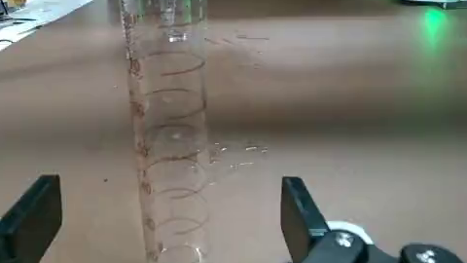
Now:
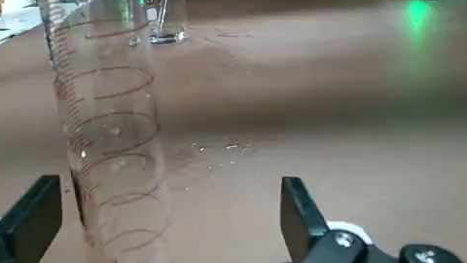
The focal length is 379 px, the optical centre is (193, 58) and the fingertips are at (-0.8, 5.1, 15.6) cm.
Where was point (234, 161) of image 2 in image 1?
[253, 161]
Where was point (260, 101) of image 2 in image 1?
[276, 105]
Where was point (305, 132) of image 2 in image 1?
[317, 137]
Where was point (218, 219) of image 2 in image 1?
[238, 213]
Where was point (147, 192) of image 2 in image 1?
[194, 190]
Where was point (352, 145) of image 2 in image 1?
[361, 151]
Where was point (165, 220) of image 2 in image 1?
[207, 212]
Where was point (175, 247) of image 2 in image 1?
[212, 235]
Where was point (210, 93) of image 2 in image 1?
[230, 95]
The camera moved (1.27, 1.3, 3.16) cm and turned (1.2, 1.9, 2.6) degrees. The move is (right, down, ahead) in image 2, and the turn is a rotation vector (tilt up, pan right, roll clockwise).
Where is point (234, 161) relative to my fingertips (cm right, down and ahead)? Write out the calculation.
In image 1: (253, 161)
Lens distortion: small
Without the rotation = (253, 161) rotated by (-1.2, -1.9, -2.6) degrees = (245, 166)
Shift in x = 245 - 234 = 11 px
Pixels from centre = 245 - 193 = 52 px
Depth = (focal length * move right - pixels from centre * move ahead) / shift = (379 * 1.27 - 52 * 3.16) / 11 = (481.33 - 164.32) / 11 = 317.01 / 11 = 28.8 cm
Right of the camera = (x - centre x) * depth / focal length = (234 - 193) * 28.8 / 379 = 3.1 cm
Down from the camera = (y - centre y) * depth / focal length = (161 - 58) * 28.8 / 379 = 7.8 cm
Offset = (right, down, depth) - fingertips = (3.1, 7.8, 28.8) - (-0.8, 5.1, 15.6) = (3.9, 2.7, 13.2) cm
Between the fingers? no
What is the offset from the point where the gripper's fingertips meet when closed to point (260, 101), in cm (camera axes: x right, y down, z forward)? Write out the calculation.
In image 1: (276, 105)
Lens distortion: small
Without the rotation = (276, 105) rotated by (-1.2, -1.9, -2.6) degrees = (265, 109)
Shift in y = 109 - 101 = 8 px, too small to triangulate
Depth: about 38.7 cm
Right of the camera = (x - centre x) * depth / focal length = (260 - 193) * 38.7 / 379 = 6.8 cm
Down from the camera = (y - centre y) * depth / focal length = (101 - 58) * 38.7 / 379 = 4.4 cm
Offset = (right, down, depth) - fingertips = (6.8, 4.4, 38.7) - (-0.8, 5.1, 15.6) = (7.6, -0.7, 23.1) cm
Between the fingers? no
